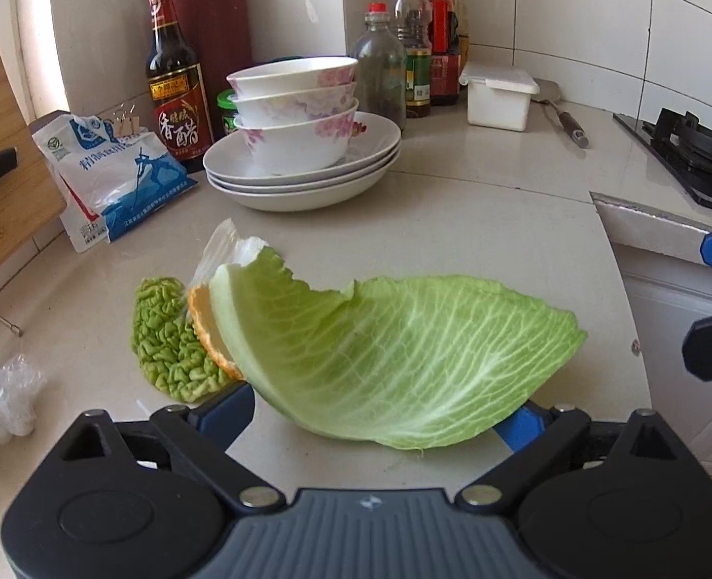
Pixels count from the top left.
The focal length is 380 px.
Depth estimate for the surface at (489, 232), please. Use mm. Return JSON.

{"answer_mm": 274}

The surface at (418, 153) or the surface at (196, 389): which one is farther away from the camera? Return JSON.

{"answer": "surface at (418, 153)"}

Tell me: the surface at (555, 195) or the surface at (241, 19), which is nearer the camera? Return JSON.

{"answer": "surface at (555, 195)"}

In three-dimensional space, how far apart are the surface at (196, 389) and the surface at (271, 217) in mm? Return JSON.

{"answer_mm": 177}

